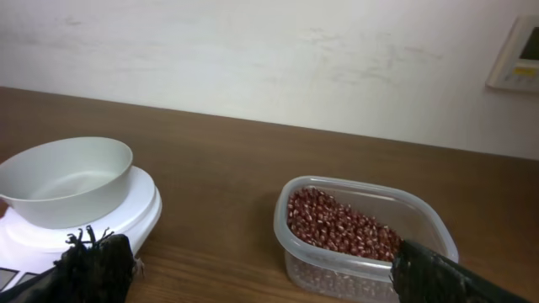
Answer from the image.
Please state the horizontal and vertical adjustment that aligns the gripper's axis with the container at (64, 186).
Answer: To center the container at (64, 186) on the tool axis, the gripper moves 23.8 cm to the left and 9.8 cm down.
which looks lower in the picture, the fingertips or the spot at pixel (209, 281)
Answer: In the picture, the spot at pixel (209, 281) appears lower than the fingertips.
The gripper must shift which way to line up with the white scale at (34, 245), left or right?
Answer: I'm going with left.
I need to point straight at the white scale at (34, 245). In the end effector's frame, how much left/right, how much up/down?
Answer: It's 21.5 cm to the left and 11.2 cm down in the gripper's frame.
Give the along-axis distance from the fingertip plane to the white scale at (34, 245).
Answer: 11.8 cm more.
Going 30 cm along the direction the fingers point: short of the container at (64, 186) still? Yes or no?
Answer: no
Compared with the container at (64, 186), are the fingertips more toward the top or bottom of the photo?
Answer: The fingertips are nearer the bottom of the photo than the container at (64, 186).
